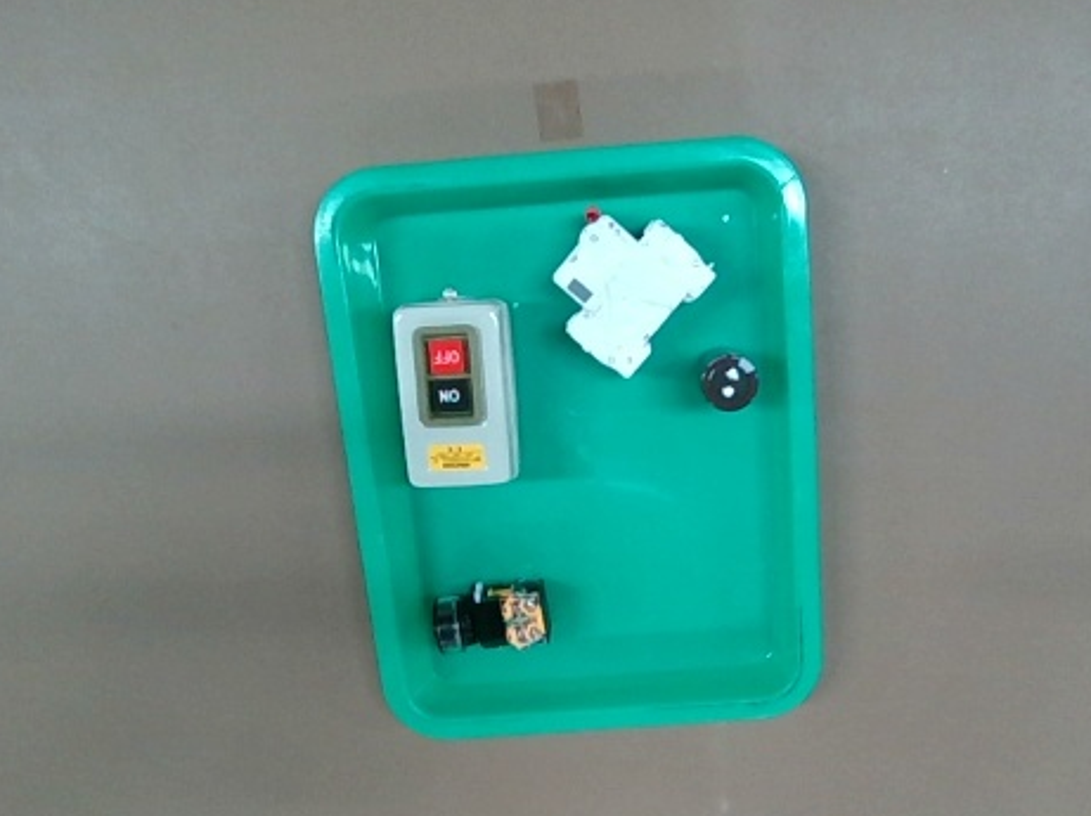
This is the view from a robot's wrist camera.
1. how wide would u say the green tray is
To fit around the green tray, the fingers should spread 0.261 m.
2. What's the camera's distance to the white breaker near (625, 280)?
The white breaker near (625, 280) sits 0.486 m from the camera.
